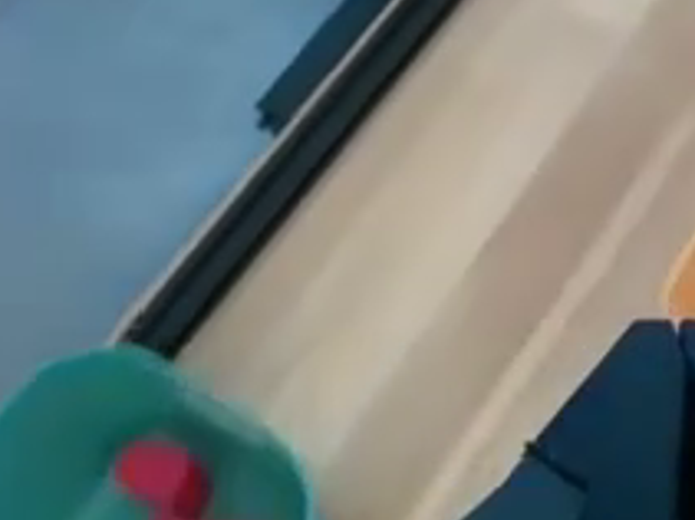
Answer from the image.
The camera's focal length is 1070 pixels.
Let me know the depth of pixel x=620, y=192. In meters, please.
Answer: Looks like 0.535 meters.
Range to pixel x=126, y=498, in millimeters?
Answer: Pixel x=126, y=498 sits about 529 millimeters away.
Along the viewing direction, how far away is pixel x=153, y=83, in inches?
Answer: Approximately 71.5 inches.
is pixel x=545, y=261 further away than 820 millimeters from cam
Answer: no
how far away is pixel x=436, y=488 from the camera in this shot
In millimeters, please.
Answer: 497 millimeters or so.
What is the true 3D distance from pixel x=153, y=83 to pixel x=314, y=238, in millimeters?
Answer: I get 1308 millimeters.
